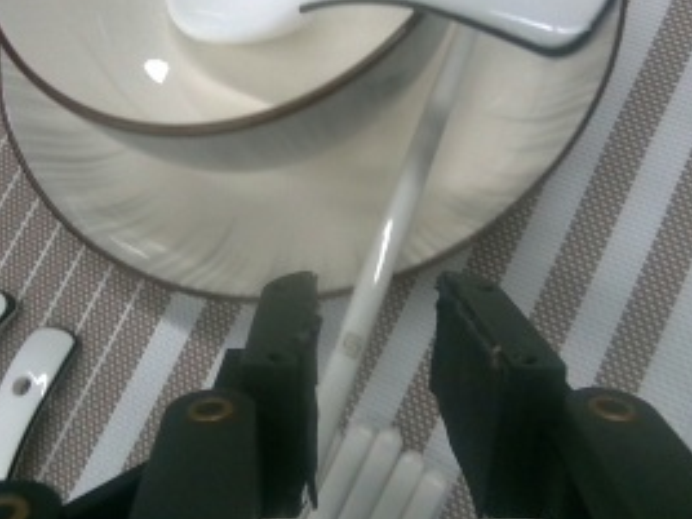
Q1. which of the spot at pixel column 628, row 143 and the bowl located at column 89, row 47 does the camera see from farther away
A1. the spot at pixel column 628, row 143

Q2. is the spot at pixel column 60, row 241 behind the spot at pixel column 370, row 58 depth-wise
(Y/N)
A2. Y

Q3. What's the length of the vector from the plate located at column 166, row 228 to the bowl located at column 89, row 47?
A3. 5.2 centimeters

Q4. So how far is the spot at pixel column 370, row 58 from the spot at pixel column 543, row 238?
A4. 8.8 centimeters

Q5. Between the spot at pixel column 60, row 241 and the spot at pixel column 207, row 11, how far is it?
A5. 9.1 centimeters

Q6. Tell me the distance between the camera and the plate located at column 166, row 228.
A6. 16.6 centimeters

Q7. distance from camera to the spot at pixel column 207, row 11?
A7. 16.1 centimeters

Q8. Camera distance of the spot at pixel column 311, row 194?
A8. 17.2 centimeters

